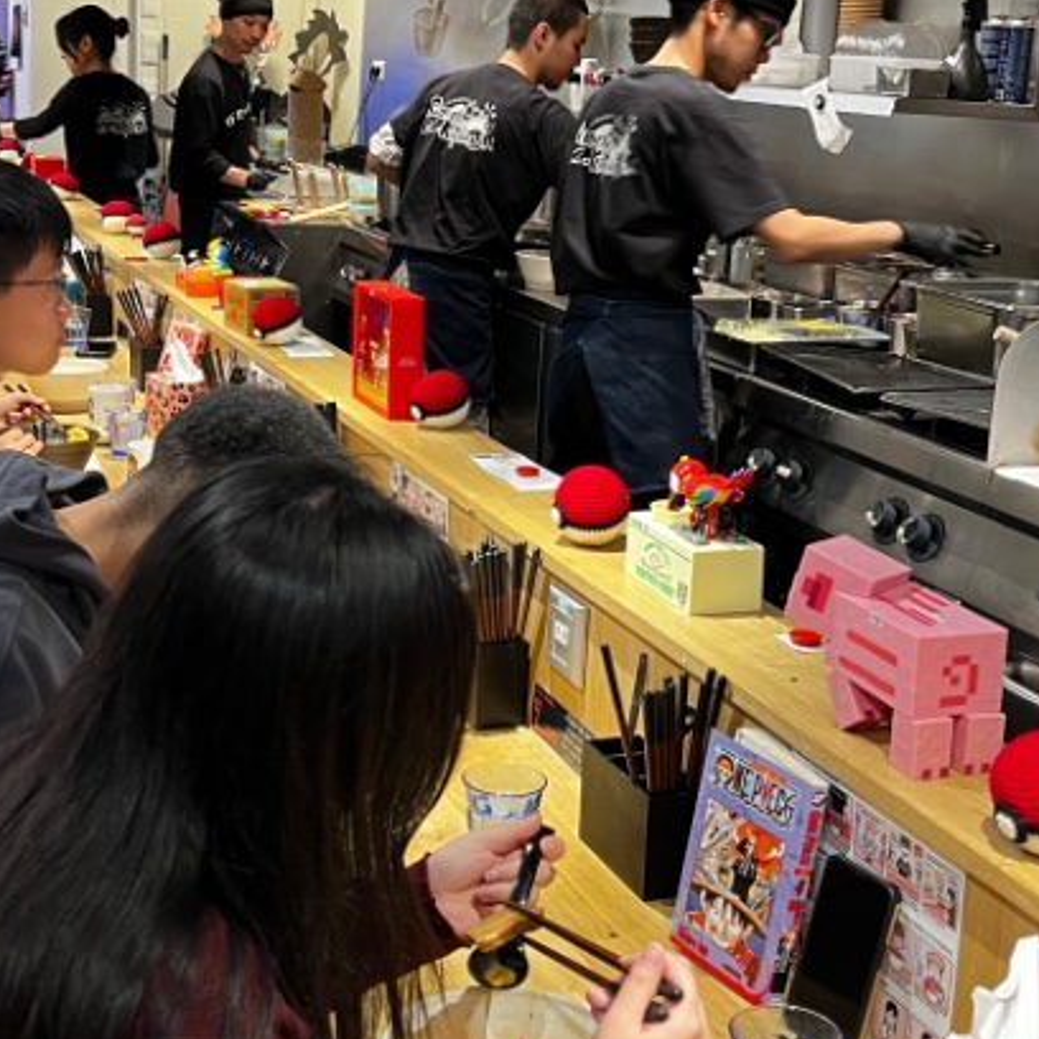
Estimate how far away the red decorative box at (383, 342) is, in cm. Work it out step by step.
Opposite edges: (387, 280), (387, 420)
Physical size ≈ 26.7 cm
Apparent size = 420 − 280 = 140 px
Focal length ≈ 1680 px
Distance = focal length × physical size / apparent size = 1680 × 26.7 / 140 = 320.4 cm
